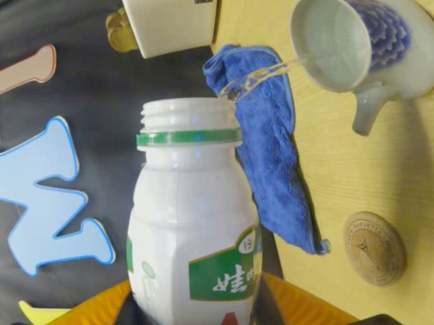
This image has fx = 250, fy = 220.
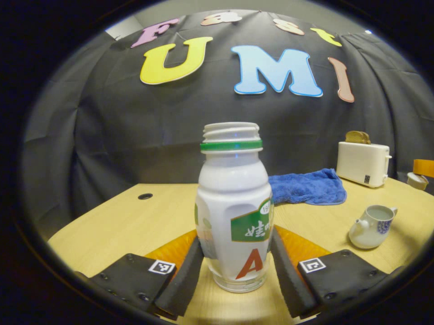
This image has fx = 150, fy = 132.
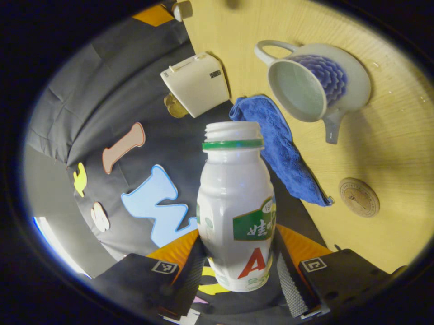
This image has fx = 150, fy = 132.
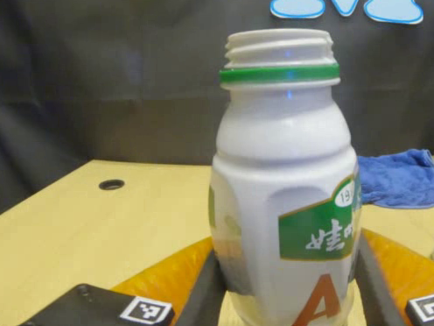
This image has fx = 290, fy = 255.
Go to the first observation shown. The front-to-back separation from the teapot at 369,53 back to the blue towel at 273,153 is 29.8 cm.
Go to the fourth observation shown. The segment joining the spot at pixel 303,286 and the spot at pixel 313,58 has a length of 9.5 cm.
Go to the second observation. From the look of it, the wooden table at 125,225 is 28.6 cm from the camera.
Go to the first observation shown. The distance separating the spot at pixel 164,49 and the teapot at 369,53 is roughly 47.2 cm.
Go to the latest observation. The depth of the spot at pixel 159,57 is 61.1 cm.
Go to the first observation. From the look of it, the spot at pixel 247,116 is 45.0 cm from the camera.
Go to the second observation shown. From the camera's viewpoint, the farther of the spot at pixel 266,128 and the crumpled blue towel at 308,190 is the spot at pixel 266,128.
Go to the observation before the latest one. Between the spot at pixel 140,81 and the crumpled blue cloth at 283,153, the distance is 84.0 cm.
